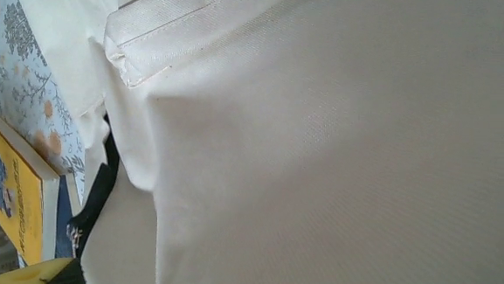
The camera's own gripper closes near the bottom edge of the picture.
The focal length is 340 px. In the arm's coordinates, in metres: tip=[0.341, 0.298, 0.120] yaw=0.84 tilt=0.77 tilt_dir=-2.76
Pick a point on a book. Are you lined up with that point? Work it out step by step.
Book: pixel (33, 201)
Where the gripper would land, going straight down: (289, 236)
Offset right in the image ≈ -0.344 m
Offset up in the image ≈ -0.060 m, ignoring height (the point only appears above the landing spot because of the viewpoint)
Image right, in the arm's axes = (cos(yaw), sin(yaw)) = (cos(0.84), sin(0.84)) = (0.667, 0.745)
Image up, in the arm's axes = (-sin(yaw), cos(yaw)) = (-0.745, 0.667)
Move = offset right × image right + offset up × image up = -0.344 × (0.667, 0.745) + (-0.060) × (-0.745, 0.667) = (-0.185, -0.296) m
New position = tip + move = (0.341, 0.298) + (-0.185, -0.296) = (0.156, 0.002) m
Length of the move = √((-0.185)² + (-0.296)²) = 0.349 m
Lined up (within 0.02 m)? 0.349 ≥ 0.02, so no
